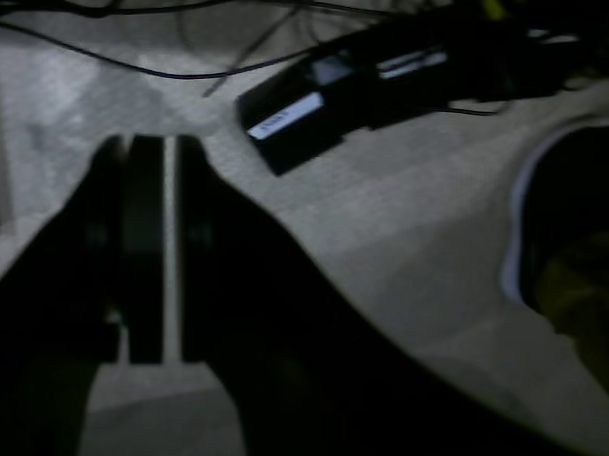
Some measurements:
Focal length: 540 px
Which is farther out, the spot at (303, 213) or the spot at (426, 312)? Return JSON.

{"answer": "spot at (426, 312)"}

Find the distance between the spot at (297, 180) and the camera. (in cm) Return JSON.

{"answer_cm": 65.2}

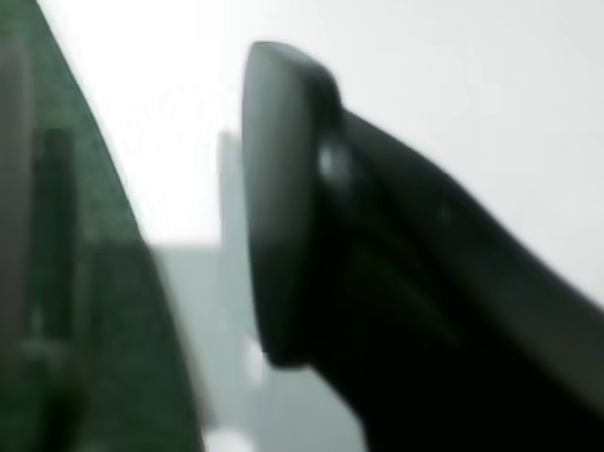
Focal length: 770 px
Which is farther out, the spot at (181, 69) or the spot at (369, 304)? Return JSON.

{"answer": "spot at (181, 69)"}

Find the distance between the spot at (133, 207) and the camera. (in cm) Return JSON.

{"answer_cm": 16.9}

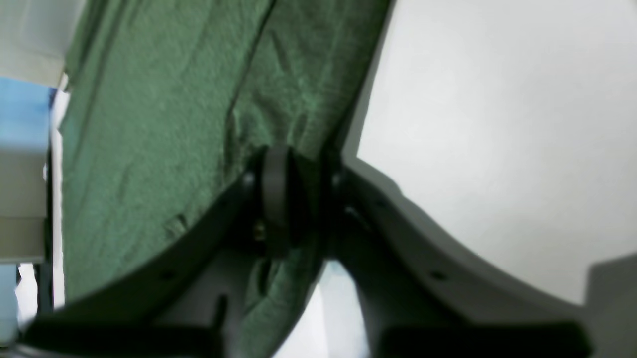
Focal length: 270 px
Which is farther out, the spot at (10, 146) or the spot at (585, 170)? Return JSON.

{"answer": "spot at (10, 146)"}

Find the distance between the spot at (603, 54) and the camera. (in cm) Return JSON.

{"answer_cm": 6.1}

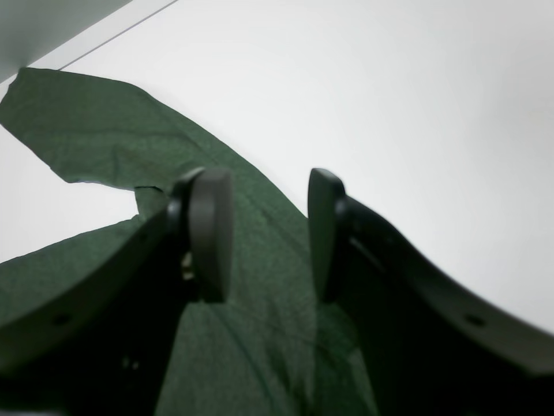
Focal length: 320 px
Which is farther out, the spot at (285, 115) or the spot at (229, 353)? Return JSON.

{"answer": "spot at (285, 115)"}

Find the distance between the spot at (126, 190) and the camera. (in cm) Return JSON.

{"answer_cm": 31.7}

